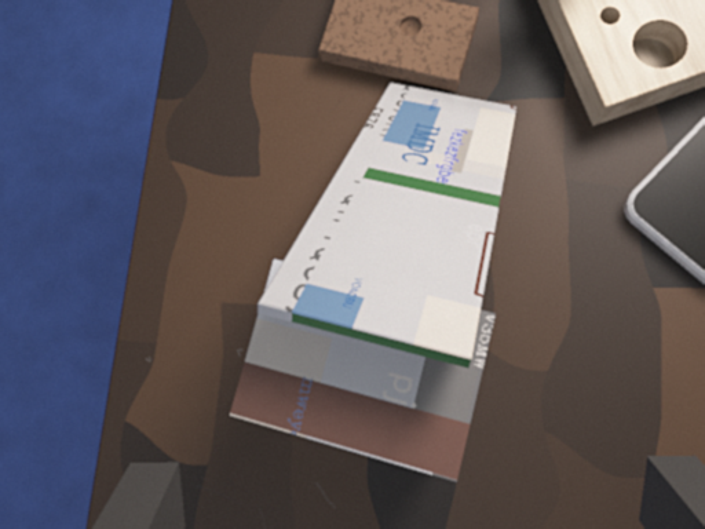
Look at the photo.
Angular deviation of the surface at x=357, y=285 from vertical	48 deg
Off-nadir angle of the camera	12 deg
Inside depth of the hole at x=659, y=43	1.7cm
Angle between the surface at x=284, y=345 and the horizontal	0 deg
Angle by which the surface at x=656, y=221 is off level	2 deg
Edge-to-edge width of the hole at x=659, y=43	2.5cm
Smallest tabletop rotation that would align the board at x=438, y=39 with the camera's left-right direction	17 deg
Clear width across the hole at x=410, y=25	1.2cm
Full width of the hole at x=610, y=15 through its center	1.0cm
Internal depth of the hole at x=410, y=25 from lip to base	0.4cm
